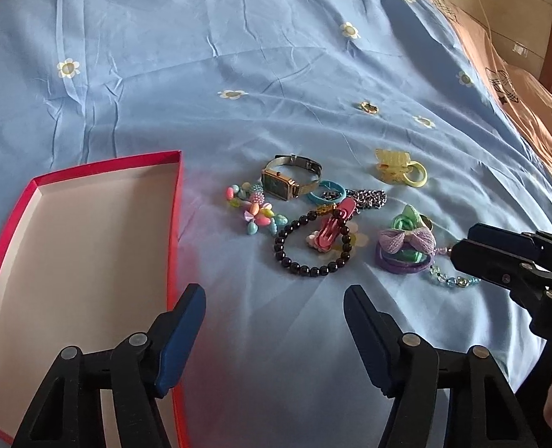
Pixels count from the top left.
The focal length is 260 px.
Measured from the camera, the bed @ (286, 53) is 0.426 m away.
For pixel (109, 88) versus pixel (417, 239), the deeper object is pixel (109, 88).
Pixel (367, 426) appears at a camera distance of 0.106 m.
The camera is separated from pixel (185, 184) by 0.254 m.
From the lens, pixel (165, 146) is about 0.290 m away.
